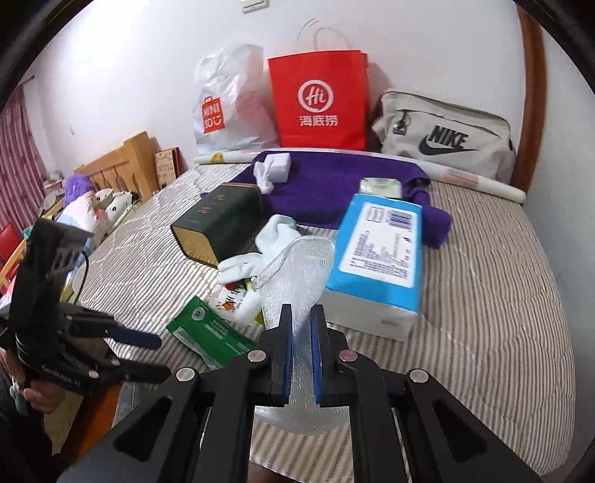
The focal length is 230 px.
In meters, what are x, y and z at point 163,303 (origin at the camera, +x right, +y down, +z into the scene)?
(-0.181, 0.066, 0.254)

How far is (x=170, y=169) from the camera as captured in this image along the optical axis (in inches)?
33.25

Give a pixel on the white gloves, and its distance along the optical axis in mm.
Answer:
(241, 265), 252 mm

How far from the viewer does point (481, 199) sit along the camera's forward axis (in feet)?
1.19

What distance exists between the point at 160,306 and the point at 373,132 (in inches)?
22.98

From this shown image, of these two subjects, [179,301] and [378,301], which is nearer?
[378,301]

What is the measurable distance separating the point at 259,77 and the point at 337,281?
58.1 centimetres

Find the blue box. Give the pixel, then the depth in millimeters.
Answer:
(379, 252), 200 millimeters

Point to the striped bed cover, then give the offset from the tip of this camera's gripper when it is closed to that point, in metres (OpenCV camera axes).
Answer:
[483,297], offset (0.218, 0.019, 0.081)

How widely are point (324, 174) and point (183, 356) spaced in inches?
15.95

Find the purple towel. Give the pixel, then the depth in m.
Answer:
[335,178], 0.434 m

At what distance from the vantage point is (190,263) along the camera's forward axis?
30.2cm

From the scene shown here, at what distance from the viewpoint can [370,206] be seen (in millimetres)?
255

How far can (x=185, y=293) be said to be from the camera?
0.26m

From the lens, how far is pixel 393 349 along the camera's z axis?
19.0 centimetres

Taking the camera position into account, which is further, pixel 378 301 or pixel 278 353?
pixel 378 301

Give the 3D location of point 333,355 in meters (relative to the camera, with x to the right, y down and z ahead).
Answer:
(0.011, 0.038, 0.079)

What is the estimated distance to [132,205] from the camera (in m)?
1.01

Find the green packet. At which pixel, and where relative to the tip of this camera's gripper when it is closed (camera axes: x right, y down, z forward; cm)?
(208, 334), offset (-9.7, 4.7, 8.0)

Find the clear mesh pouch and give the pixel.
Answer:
[297, 267]

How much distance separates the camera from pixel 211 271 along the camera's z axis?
286 mm

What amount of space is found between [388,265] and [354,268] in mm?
30

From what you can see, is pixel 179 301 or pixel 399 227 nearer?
pixel 399 227
